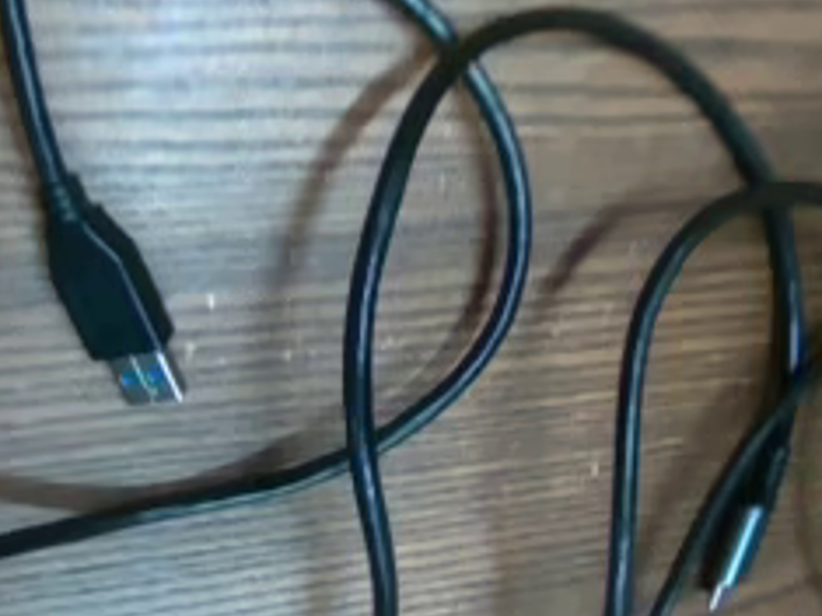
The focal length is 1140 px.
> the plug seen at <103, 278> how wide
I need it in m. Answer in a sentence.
To grasp the plug seen at <103, 278>, the gripper must open about 0.017 meters.
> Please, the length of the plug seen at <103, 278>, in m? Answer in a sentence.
The maximum extent of the plug seen at <103, 278> is roughly 0.046 meters.
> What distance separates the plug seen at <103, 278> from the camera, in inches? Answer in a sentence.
Relative to the camera, the plug seen at <103, 278> sits at a depth of 8.3 inches.
